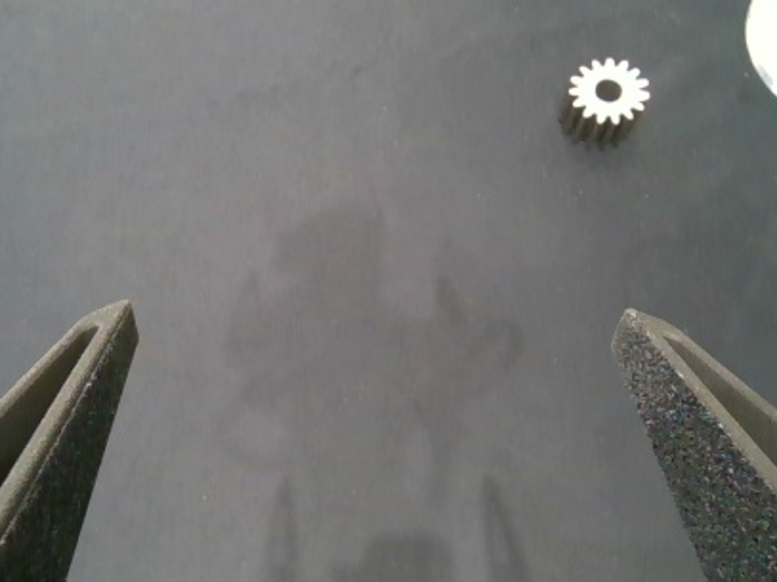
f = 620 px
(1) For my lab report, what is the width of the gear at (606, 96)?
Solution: Just about 0.040 metres.
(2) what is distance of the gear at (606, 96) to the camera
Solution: 0.355 metres from the camera.
